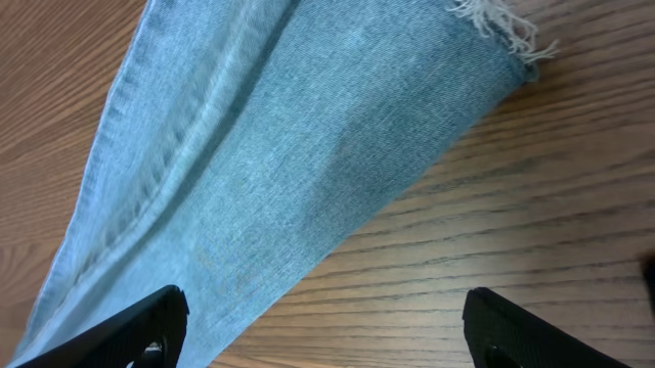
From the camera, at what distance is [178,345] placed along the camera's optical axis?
0.091m

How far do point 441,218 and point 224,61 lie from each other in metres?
0.135

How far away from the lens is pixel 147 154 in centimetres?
22.0

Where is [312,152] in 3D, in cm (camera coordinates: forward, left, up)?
(17.1, 0.6, 1.5)

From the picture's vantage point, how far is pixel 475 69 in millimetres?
129

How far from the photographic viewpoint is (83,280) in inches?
12.09

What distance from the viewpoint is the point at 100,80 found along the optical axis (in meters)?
0.218

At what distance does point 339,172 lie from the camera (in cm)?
16.9

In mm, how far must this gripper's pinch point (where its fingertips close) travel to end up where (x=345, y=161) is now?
85

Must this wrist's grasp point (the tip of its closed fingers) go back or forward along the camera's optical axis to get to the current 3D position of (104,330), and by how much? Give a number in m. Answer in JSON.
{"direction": "back", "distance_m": 0.030}

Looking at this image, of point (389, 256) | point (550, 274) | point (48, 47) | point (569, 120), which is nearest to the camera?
point (569, 120)

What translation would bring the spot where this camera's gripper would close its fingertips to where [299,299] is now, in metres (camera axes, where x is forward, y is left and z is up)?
(0.117, 0.016, -0.040)

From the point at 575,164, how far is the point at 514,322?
8.7cm

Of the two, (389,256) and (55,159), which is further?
(55,159)

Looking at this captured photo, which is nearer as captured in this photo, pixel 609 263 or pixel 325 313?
pixel 609 263

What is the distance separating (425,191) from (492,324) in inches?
3.18

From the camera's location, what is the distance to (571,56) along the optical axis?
0.379ft

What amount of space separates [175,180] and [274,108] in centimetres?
9.2

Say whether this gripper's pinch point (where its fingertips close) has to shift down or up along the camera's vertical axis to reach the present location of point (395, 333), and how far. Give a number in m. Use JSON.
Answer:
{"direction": "down", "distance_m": 0.052}

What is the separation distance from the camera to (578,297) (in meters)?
0.142

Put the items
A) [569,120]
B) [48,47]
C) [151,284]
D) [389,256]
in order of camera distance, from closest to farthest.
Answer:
[569,120] < [389,256] < [48,47] < [151,284]

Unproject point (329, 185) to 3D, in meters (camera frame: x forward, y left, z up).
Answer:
(0.174, -0.002, -0.001)

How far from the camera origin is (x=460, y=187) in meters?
0.147

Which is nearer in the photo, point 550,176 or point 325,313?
point 550,176

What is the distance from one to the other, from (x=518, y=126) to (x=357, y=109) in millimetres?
66

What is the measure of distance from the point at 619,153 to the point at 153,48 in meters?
0.229

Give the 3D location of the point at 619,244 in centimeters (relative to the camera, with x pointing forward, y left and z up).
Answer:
(12.9, -11.6, -2.4)
